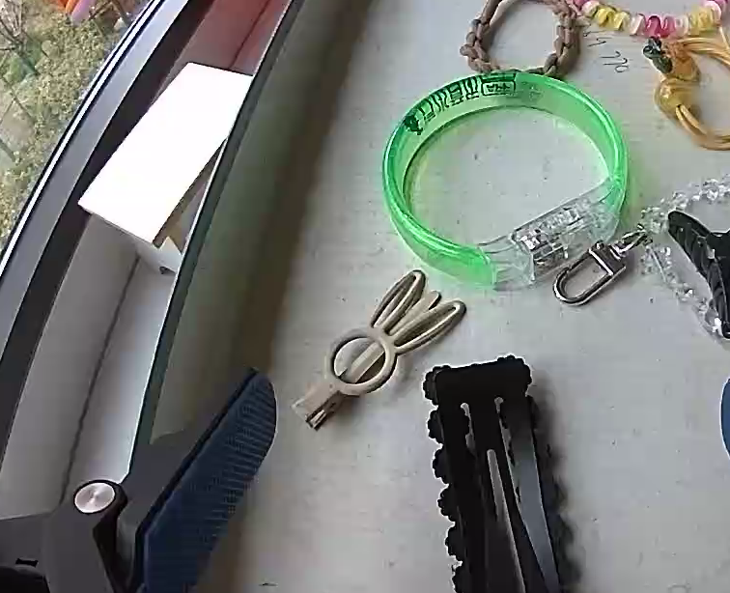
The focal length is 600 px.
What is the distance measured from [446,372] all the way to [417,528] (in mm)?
42

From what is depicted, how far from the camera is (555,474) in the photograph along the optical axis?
0.144m

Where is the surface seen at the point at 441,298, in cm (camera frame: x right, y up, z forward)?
(2.2, -0.1, 17.3)

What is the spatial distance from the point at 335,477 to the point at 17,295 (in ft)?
2.452

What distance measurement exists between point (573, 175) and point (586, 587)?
0.410 feet

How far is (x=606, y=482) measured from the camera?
13.9 cm

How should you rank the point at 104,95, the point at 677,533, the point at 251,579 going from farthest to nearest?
the point at 104,95, the point at 251,579, the point at 677,533

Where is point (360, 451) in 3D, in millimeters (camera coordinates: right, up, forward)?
(-2, -42, 160)

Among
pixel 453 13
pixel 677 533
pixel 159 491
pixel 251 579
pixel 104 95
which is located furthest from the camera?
pixel 104 95

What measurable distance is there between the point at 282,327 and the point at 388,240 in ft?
0.141

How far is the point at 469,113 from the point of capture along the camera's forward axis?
0.199m

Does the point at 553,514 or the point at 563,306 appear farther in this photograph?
the point at 563,306

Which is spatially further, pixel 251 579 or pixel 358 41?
pixel 358 41

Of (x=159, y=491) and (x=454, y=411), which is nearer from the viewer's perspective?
(x=159, y=491)

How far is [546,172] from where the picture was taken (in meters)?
0.183

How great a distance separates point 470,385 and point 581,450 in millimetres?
34

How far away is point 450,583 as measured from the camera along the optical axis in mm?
139

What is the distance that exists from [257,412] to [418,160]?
4.57 inches

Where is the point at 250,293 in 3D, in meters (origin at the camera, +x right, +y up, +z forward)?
(-0.036, 0.000, 0.185)

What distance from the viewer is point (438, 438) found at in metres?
0.149

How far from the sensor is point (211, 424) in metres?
0.096

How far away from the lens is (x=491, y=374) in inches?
5.86

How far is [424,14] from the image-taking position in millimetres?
233
